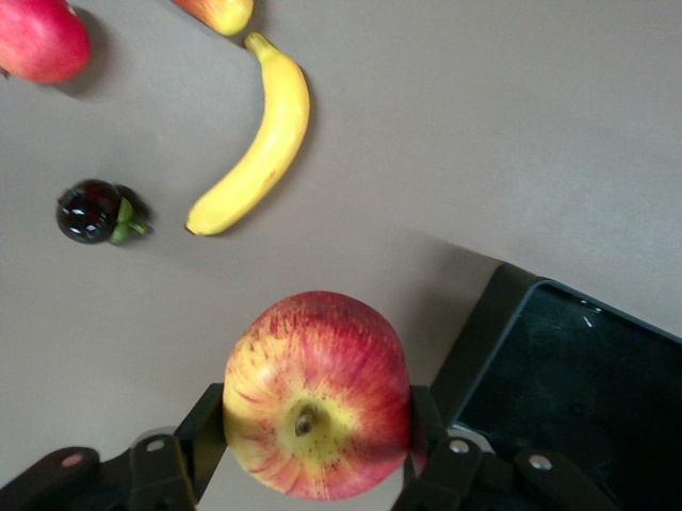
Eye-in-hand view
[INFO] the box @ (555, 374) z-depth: 423 millimeters.
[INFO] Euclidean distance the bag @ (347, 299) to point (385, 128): Not in this picture.
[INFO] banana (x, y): (260, 150)
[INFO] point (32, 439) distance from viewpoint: 487 millimeters.
